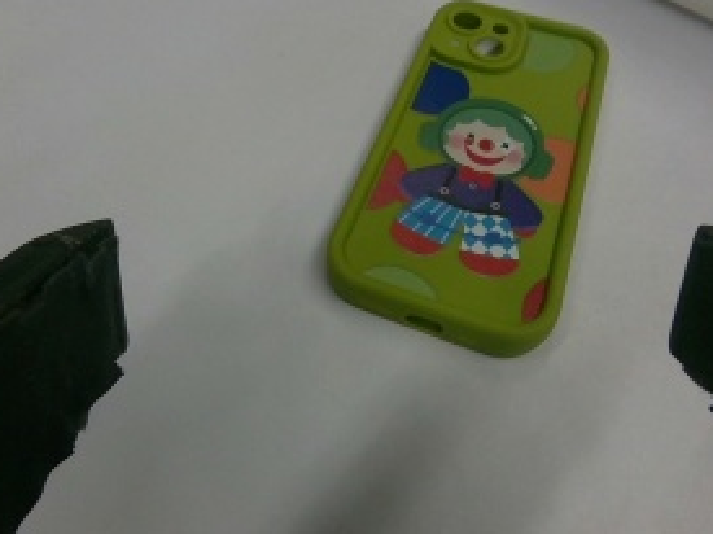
[request] how wide the clown-printed phone case seen at <457, 224> is in inches?
[reply] Just about 2.9 in.
[request] The clown-printed phone case seen at <457, 224> is how far from the camera in inches?
[reply] Somewhere near 7.4 in.
